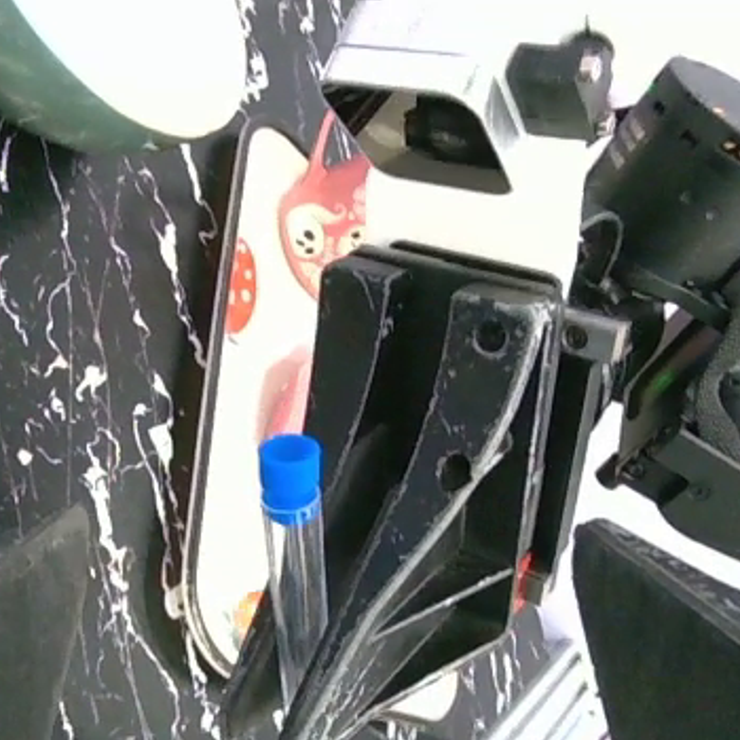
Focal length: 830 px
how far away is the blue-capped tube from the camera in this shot ~6.6 inches
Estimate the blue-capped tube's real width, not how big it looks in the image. ~0.5 inches
